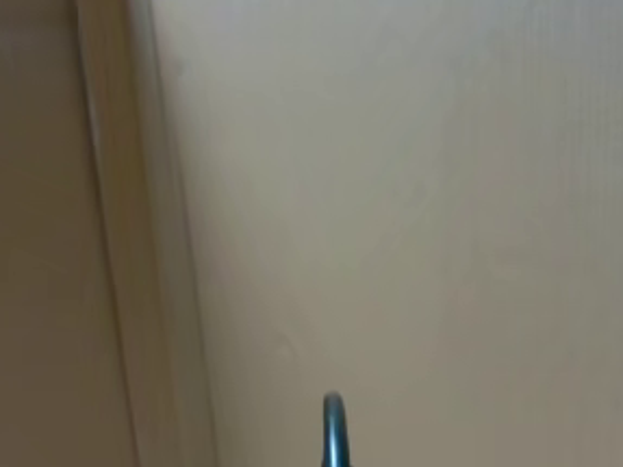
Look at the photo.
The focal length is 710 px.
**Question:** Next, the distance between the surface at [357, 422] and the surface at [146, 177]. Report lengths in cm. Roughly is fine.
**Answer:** about 39 centimetres

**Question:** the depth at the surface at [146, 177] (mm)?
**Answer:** about 873 millimetres

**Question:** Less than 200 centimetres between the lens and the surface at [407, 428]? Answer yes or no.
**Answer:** yes

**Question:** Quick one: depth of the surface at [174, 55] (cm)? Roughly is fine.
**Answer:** about 84 centimetres

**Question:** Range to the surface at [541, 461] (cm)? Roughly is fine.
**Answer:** about 54 centimetres

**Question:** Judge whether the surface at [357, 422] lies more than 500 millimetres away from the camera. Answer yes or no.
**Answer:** yes

